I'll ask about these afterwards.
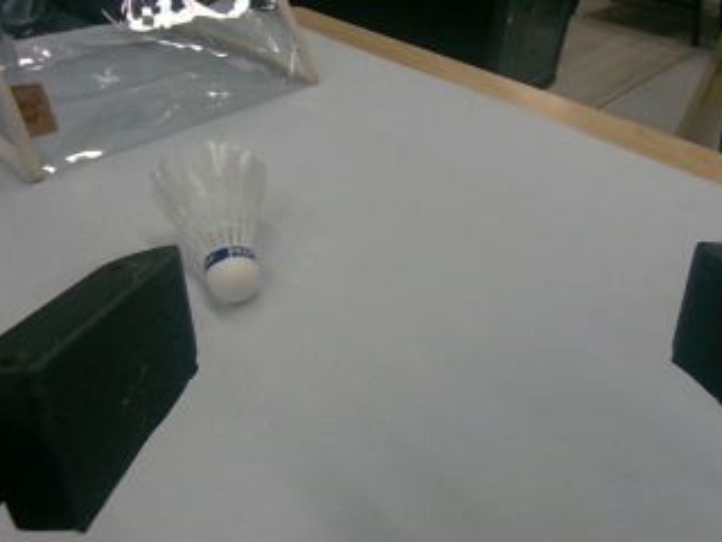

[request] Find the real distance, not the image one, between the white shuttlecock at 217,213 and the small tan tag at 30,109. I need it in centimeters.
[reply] approx. 16.8cm
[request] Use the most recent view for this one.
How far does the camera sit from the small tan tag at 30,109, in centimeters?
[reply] approx. 32.5cm
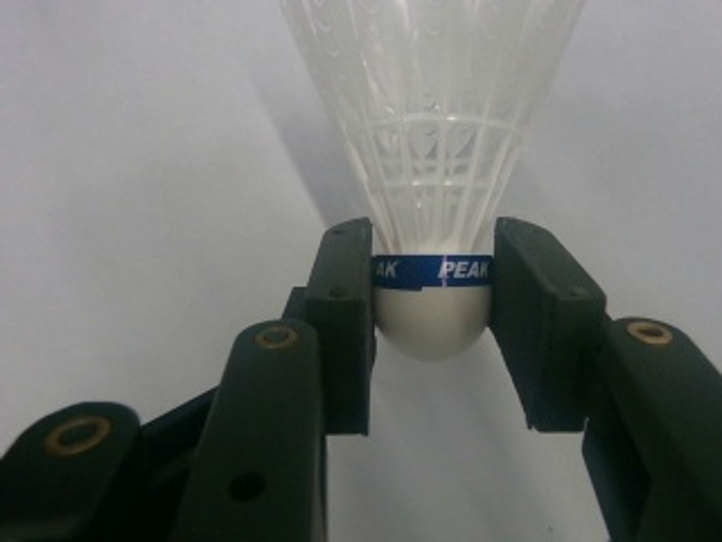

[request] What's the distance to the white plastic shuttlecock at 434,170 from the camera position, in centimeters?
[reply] approx. 8.2cm
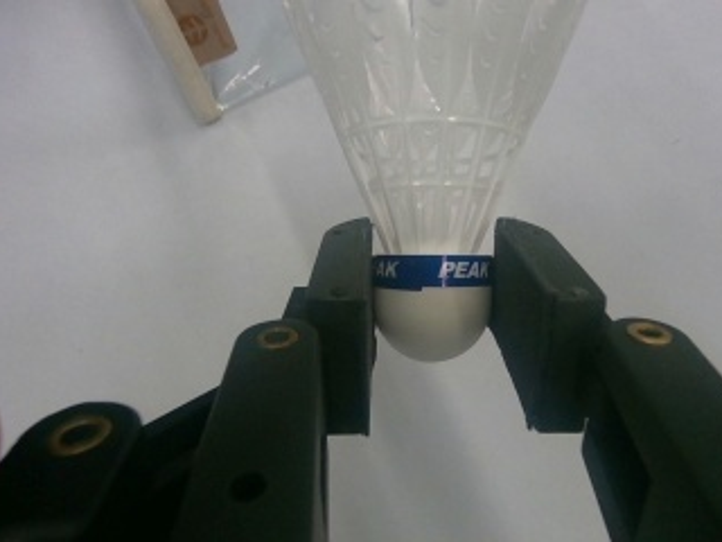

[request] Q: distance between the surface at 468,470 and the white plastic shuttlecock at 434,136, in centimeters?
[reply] approx. 13.5cm
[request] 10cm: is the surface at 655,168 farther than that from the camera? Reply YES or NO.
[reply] YES
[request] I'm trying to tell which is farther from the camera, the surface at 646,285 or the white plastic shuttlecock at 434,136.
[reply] the surface at 646,285
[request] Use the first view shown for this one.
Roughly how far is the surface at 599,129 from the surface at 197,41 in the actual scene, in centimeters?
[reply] approx. 42.1cm
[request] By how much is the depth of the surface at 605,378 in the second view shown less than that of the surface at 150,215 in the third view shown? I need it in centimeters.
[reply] 15.3cm
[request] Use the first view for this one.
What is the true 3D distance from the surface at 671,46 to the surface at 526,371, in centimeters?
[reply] approx. 328.2cm
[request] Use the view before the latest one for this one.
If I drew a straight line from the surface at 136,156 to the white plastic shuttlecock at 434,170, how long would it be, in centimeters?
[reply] approx. 11.5cm
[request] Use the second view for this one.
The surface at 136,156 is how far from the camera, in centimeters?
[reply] approx. 15.9cm
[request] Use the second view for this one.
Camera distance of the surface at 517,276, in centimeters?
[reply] approx. 8.6cm
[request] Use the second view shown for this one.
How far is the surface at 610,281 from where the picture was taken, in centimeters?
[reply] approx. 13.4cm
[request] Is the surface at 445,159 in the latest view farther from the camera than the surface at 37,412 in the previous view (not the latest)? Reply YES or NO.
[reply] NO
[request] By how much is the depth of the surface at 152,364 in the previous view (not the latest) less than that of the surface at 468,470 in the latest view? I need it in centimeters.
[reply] 2.7cm
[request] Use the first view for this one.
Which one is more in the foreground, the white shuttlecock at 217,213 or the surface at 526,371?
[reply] the surface at 526,371
